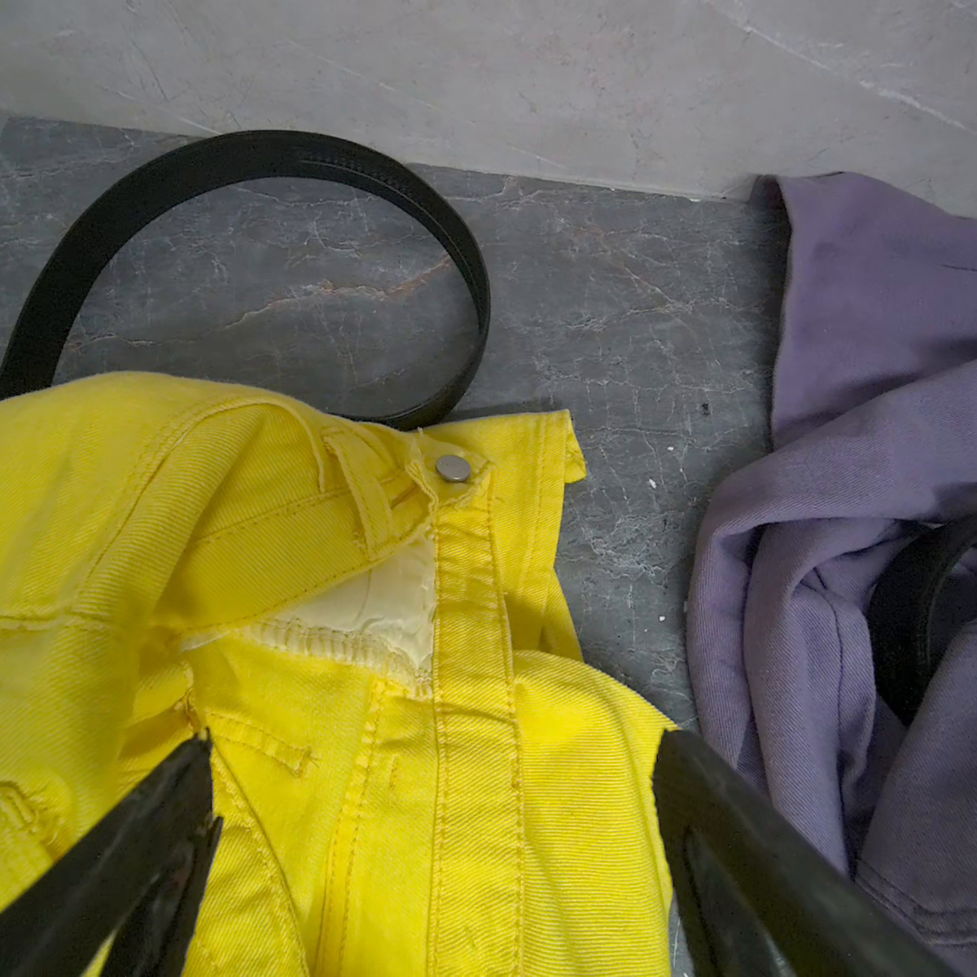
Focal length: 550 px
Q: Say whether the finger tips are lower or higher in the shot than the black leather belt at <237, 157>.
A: lower
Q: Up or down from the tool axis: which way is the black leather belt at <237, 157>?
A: up
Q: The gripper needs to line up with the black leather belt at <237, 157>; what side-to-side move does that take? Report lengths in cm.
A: 14.1 centimetres left
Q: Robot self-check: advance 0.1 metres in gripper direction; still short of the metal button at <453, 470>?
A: yep
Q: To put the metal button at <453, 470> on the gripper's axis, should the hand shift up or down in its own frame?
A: down
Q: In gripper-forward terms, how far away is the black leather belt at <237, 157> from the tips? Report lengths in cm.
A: 37.0 centimetres
